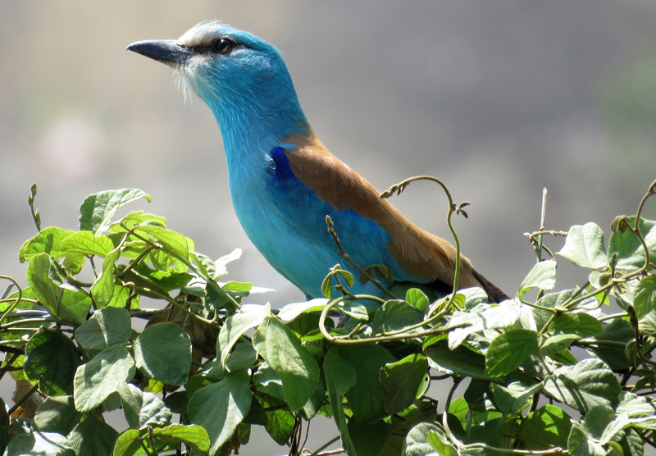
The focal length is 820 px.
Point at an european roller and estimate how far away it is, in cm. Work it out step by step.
Position in the image: (298, 171)
Edge pixels: (174, 40), (492, 299)
Apparent span = √((492 - 174)² + (299 - 40)²) = 410 px
Actual span ≈ 23.0 cm
Depth = focal length × actual span / apparent span = 820 × 23.0 / 410 = 46.0 cm
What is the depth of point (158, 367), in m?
0.30
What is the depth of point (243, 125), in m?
0.49
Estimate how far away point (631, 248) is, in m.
0.30
